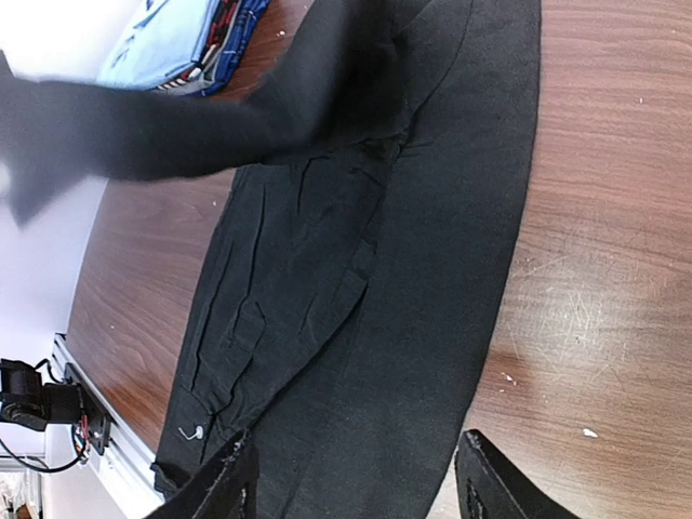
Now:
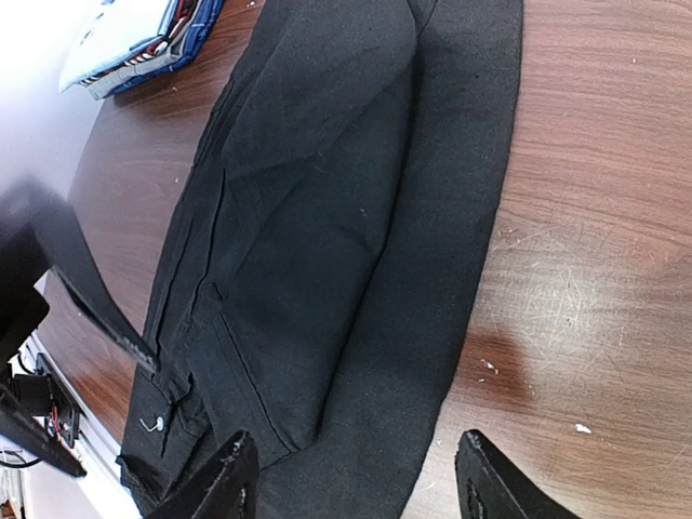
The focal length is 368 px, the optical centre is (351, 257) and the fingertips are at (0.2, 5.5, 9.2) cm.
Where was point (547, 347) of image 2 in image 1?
[559, 362]
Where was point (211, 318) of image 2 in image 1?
[254, 334]
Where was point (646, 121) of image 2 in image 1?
[649, 158]
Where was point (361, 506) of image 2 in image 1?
[393, 504]
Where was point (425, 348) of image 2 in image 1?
[452, 363]
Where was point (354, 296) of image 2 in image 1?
[387, 317]
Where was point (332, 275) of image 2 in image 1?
[367, 298]
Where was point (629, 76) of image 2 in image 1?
[636, 115]
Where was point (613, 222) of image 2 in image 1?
[618, 251]
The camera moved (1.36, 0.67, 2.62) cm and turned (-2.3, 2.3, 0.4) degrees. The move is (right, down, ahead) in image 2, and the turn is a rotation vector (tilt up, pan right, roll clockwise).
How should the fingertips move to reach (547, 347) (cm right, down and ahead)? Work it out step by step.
Match in image 1: (559, 362)
Lens distortion: too large to triangulate
Estimated depth ≈ 16.2 cm
Right of the camera ≈ 9.8 cm
Down from the camera ≈ 4.5 cm
Offset = (right, down, depth) - fingertips = (9.8, 4.5, 16.2) - (0.2, 5.5, 9.2) = (9.6, -1.0, 7.0) cm
Between the fingers? no
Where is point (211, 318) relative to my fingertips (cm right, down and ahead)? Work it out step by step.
Match in image 1: (254, 334)
Lens distortion: too large to triangulate
Estimated depth ≈ 25.3 cm
Right of the camera ≈ -10.2 cm
Down from the camera ≈ 4.5 cm
Offset = (right, down, depth) - fingertips = (-10.2, 4.5, 25.3) - (0.2, 5.5, 9.2) = (-10.4, -1.0, 16.1) cm
Between the fingers? no
